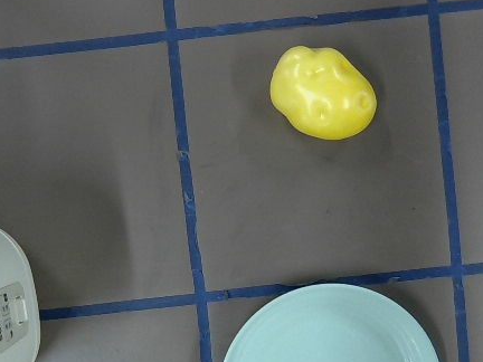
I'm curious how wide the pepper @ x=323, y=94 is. 9 centimetres
